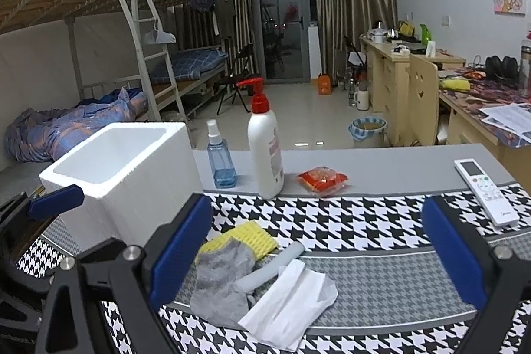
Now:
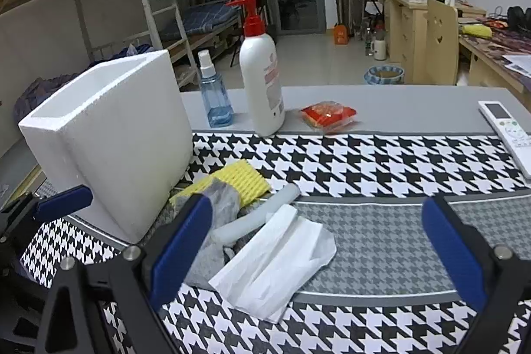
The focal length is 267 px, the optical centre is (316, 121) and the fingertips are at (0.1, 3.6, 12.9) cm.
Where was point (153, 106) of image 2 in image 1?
[174, 173]
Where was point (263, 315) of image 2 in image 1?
[283, 346]
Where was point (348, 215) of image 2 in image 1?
[345, 266]
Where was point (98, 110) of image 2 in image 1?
[133, 181]
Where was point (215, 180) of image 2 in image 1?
[231, 239]
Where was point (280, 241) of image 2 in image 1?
[292, 288]
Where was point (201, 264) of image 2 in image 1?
[228, 308]
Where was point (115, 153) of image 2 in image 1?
[145, 216]
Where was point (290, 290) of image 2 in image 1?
[303, 326]
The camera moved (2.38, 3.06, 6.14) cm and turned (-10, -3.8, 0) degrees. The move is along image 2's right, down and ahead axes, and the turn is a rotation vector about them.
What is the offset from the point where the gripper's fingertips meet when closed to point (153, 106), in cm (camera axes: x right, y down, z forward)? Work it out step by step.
In image 1: (174, 173)
Lens distortion: too large to triangulate
Depth by eye ≈ 26.3 cm
Right of the camera ≈ -18.6 cm
Down from the camera ≈ -1.7 cm
Offset = (right, down, depth) - fingertips = (-18.6, -1.7, 26.3) - (0.1, 3.6, 12.9) = (-18.7, -5.3, 13.4) cm
Between the fingers? no
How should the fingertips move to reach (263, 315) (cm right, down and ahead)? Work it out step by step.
In image 1: (283, 346)
Lens distortion: large, but it mostly cancels out here
Without the rotation = (283, 346) rotated by (10, 3.8, 0) degrees = (304, 275)
Parallax in x = 304 - 263 = 41 px
Pixels from centre = 304 - 316 = -12 px
Depth = (focal length * move right - pixels from centre * move ahead) / parallax = (267 * 2.38 - (-12) * 6.14) / 41 = (635.46 - (-73.68)) / 41 = 709.14 / 41 = 17.3 cm
Right of the camera ≈ -4.4 cm
Down from the camera ≈ 15.9 cm
Offset = (right, down, depth) - fingertips = (-4.4, 15.9, 17.3) - (0.1, 3.6, 12.9) = (-4.5, 12.3, 4.4) cm
Between the fingers? no
